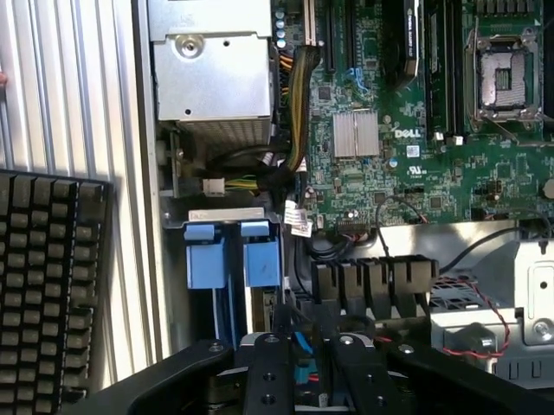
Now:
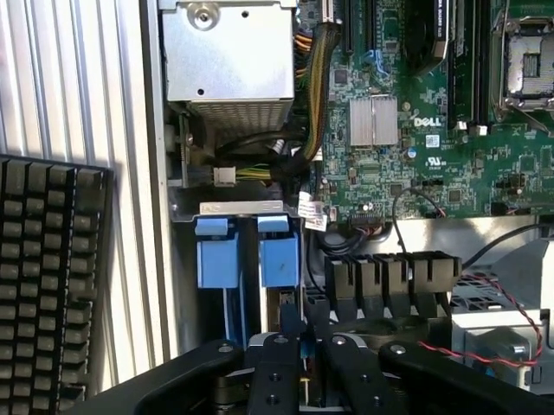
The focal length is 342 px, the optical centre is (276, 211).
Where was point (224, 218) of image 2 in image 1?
[211, 224]
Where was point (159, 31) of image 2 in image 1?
[151, 60]
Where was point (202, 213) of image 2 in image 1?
[191, 220]
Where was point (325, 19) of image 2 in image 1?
[307, 41]
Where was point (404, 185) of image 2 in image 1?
[387, 193]
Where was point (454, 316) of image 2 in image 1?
[432, 315]
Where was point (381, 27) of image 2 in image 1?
[361, 46]
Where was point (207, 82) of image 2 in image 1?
[193, 103]
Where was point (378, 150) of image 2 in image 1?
[362, 161]
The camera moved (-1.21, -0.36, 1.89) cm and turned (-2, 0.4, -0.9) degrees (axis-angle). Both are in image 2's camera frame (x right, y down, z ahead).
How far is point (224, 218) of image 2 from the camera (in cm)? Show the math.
Same point in image 1: (211, 224)
Lens distortion: small
With the camera's turn undone = (211, 224) rotated by (2, -0.4, 0.9) degrees = (208, 211)
Shift in x = 208 - 224 = -16 px
Pixels from centre = 208 - 276 = -68 px
Depth = (focal length · move right - pixels from centre · move ahead) / shift = (342 · (-1.21) - (-68) · 1.89) / (-16) = (-413.82 - (-128.52)) / (-16) = -285.3 / (-16) = 17.8 cm
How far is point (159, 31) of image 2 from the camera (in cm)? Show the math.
Same point in image 1: (151, 60)
Lens distortion: small
With the camera's turn undone = (151, 60) rotated by (2, -0.4, 0.9) degrees = (149, 43)
Shift in y = 43 - 31 = 12 px
Pixels from centre = 43 - 211 = -168 px
Depth = (focal length · move down - pixels from centre · move ahead) / shift = (342 · (-0.36) - (-168) · 1.89) / 12 = (-123.12 - (-317.52)) / 12 = 194.4 / 12 = 16.2 cm
